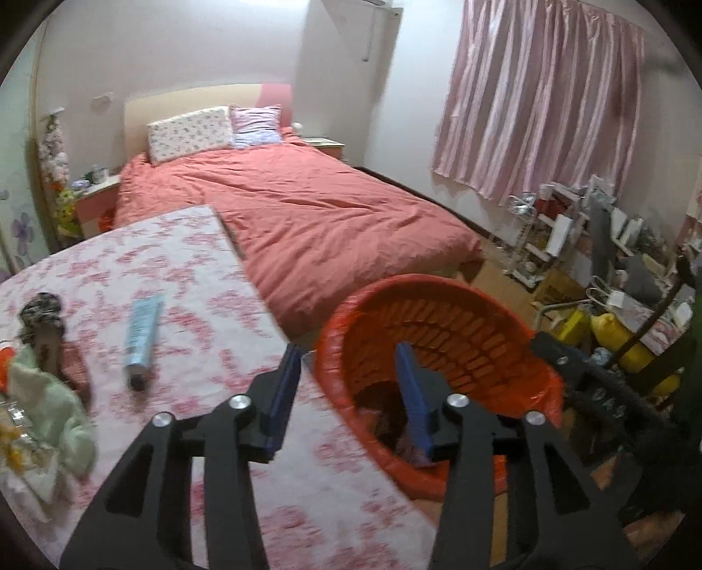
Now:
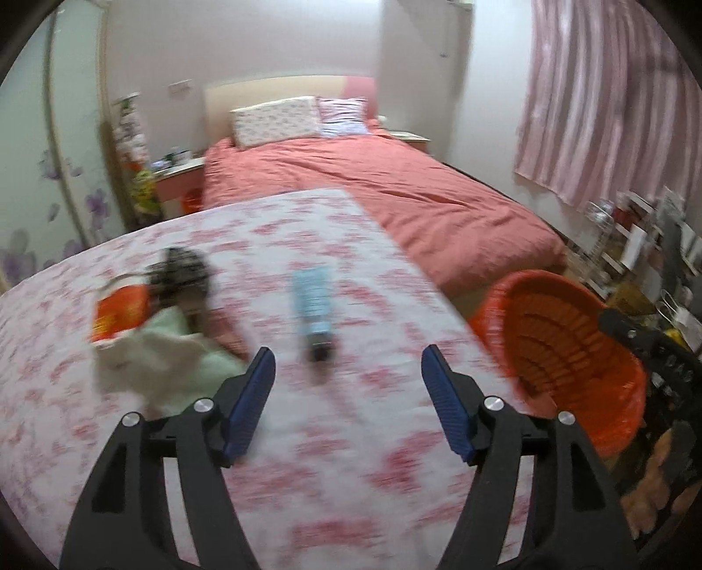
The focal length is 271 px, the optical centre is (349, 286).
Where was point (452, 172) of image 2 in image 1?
[361, 176]
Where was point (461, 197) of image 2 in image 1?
[366, 200]
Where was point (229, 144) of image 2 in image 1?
[144, 159]
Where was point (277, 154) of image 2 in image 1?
[187, 169]
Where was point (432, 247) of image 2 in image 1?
[325, 255]
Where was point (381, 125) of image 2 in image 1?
[296, 132]
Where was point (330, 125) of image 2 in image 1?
[243, 135]
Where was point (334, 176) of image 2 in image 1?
[238, 188]
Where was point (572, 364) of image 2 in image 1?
[472, 371]
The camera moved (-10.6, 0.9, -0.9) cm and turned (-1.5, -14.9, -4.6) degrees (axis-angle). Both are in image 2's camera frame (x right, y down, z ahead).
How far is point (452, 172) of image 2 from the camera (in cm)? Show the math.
Same point in image 1: (361, 176)
Lens distortion: too large to triangulate
Depth: about 140.9 cm
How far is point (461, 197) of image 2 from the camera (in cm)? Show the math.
Same point in image 1: (366, 200)
Lens distortion: too large to triangulate
Depth: about 112.7 cm
